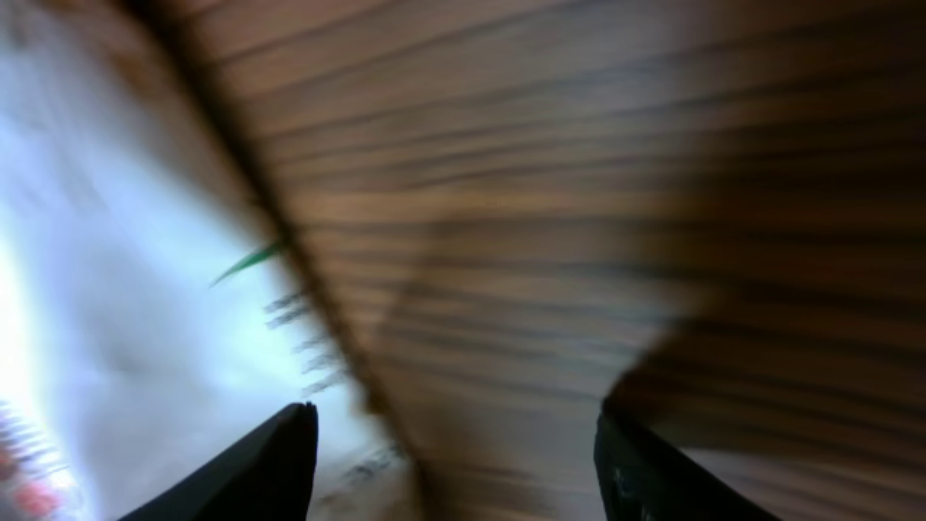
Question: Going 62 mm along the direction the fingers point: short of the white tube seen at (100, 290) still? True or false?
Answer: False

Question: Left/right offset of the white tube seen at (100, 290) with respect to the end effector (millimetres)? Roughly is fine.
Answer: Should be 95 mm to the left.

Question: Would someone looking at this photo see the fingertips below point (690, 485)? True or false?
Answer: False.

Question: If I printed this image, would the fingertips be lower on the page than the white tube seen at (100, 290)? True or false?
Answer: True.

